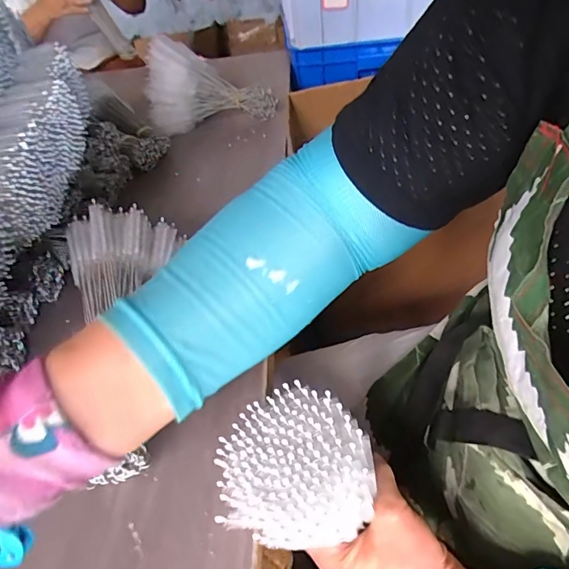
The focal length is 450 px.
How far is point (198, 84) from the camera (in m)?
0.737
